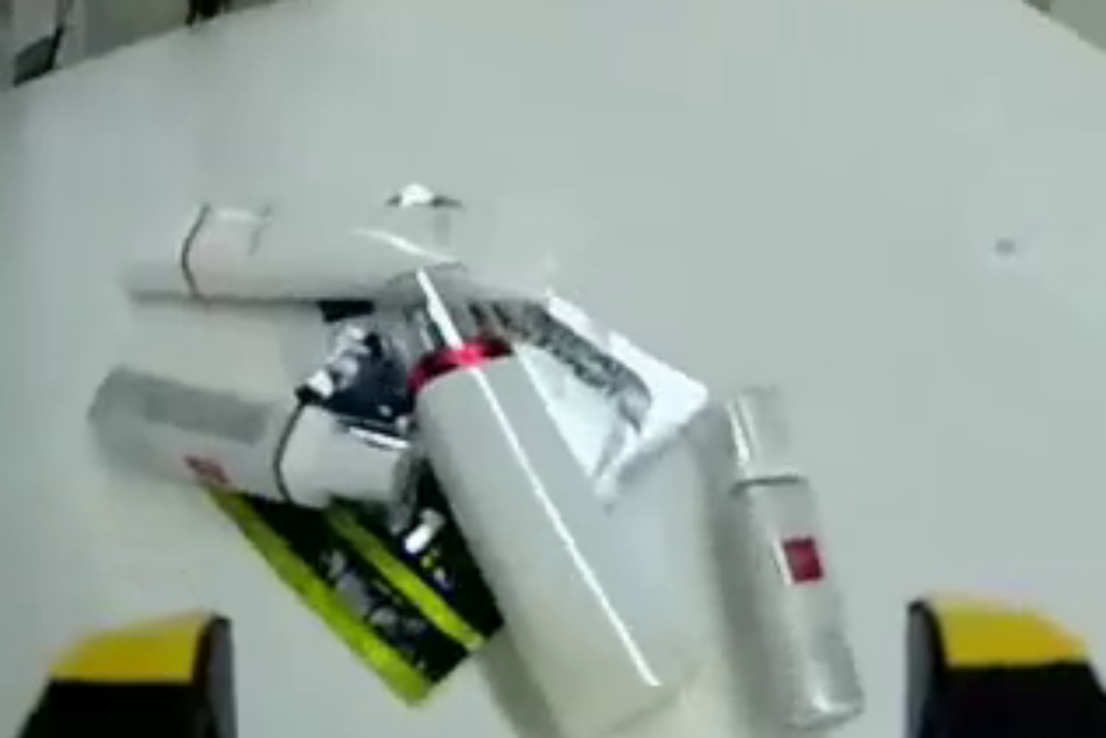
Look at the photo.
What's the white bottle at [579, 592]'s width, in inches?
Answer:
It measures about 1.5 inches.
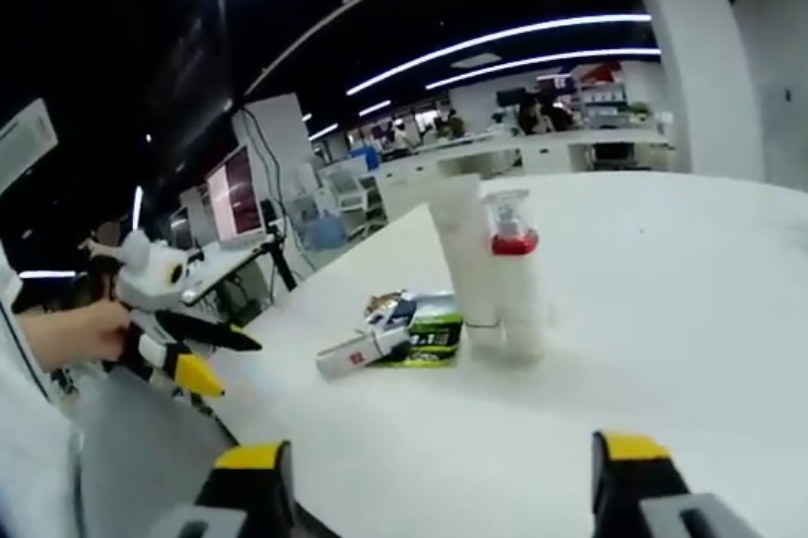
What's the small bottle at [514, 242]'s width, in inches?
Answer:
It measures about 1.5 inches.
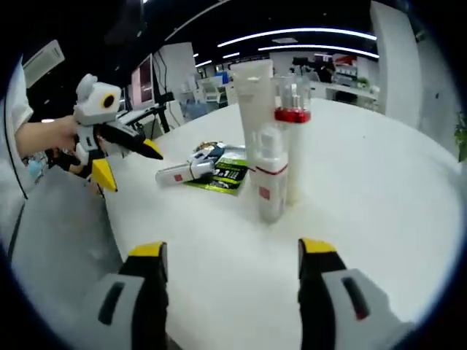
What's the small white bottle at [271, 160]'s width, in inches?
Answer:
It measures about 1.3 inches.
